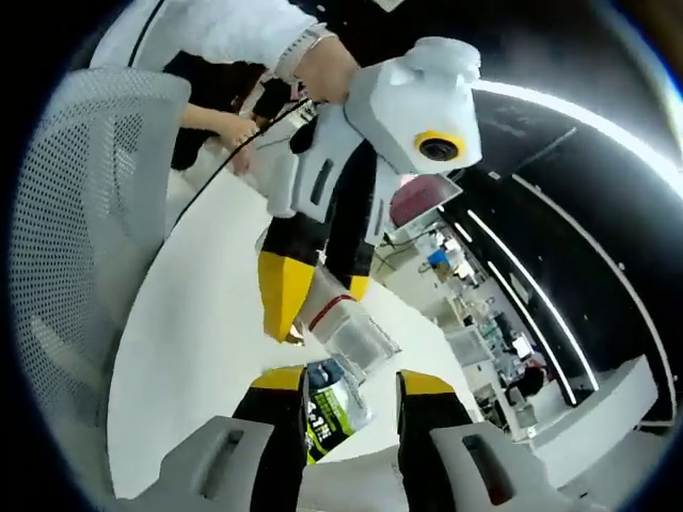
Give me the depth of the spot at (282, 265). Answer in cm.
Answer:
The camera is 10.2 centimetres from the spot at (282, 265).
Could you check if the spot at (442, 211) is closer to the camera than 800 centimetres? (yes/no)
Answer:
Yes.
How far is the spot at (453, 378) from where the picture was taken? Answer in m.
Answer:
Around 0.764 metres.
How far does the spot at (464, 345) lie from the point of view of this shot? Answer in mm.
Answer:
Estimated at 1619 millimetres.
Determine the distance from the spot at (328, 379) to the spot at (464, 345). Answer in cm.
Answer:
Somewhere around 169.9 centimetres.
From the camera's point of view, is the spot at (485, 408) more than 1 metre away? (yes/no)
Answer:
Yes.
